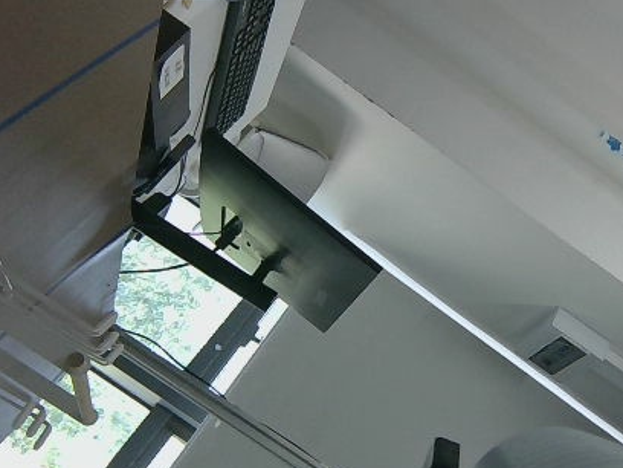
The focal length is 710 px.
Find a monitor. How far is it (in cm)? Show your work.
Location: (286, 245)
Edge pixels: (200, 176), (351, 300)
Size in pixels = sqrt((351 - 200)^2 + (300 - 176)^2) = 195 px
Actual size ≈ 30.9 cm
Depth = focal length * actual size / size in pixels = 710 * 30.9 / 195 = 112.5 cm
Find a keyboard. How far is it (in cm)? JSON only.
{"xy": [249, 16], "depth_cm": 121.6}
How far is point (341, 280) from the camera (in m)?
1.109
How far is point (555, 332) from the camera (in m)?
2.635
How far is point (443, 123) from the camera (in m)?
2.444
